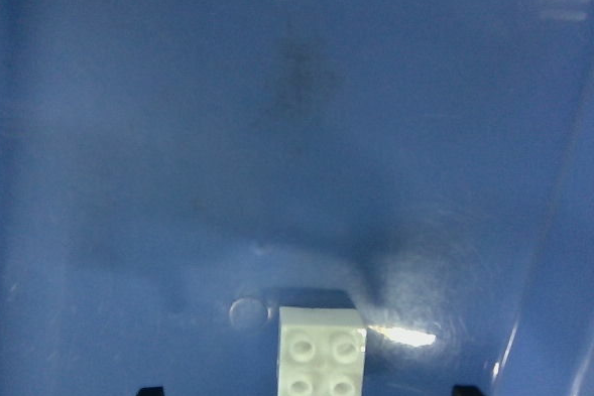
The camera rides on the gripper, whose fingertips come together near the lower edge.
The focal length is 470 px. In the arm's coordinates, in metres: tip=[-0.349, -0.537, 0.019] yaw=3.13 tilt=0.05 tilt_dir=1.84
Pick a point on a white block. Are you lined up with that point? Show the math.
White block: at (320, 357)
Spot straight below the gripper: (307, 373)
Offset right in the image: about 0.005 m
Offset up in the image: about 0.006 m
Image right, in the arm's axes = (cos(yaw), sin(yaw)) = (cos(3.13), sin(3.13)) = (-1.000, 0.012)
Image up, in the arm's axes = (-sin(yaw), cos(yaw)) = (-0.012, -1.000)
Move = offset right * image right + offset up * image up = 0.005 * (-1.000, 0.012) + 0.006 * (-0.012, -1.000) = (-0.005, -0.006) m
Goal = tip + move = (-0.349, -0.537) + (-0.005, -0.006) = (-0.354, -0.543) m
Length of the move = sqrt((-0.005)^2 + (-0.006)^2) = 0.008 m
Lined up (within 0.02 m)? 0.008 < 0.02, so yes
